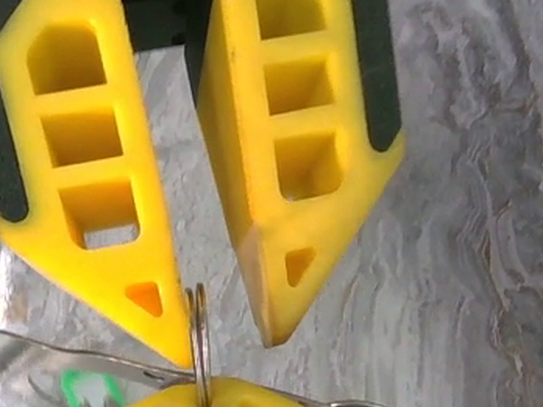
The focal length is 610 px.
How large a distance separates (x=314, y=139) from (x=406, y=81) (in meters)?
0.310

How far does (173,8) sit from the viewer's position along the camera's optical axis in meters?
0.135

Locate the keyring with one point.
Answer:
(198,320)

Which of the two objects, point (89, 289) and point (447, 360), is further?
point (447, 360)

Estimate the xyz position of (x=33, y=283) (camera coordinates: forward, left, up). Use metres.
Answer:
(0.299, 0.121, -0.041)

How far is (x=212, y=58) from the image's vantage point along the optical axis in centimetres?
10.9

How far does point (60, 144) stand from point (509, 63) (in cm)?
37.4

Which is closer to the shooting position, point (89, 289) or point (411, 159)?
point (89, 289)

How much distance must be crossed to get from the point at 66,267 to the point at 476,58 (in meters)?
0.372

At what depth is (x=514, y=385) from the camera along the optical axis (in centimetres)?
30.9

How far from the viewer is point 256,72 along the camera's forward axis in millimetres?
93

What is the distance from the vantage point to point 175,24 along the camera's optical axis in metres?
0.140

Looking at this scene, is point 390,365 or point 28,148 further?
point 390,365

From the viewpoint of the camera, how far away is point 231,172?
10.7cm

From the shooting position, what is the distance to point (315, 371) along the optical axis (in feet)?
0.981

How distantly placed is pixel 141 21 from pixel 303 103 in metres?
0.052

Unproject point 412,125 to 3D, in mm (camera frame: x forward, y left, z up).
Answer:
(375, -83, 47)

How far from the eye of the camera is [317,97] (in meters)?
0.102
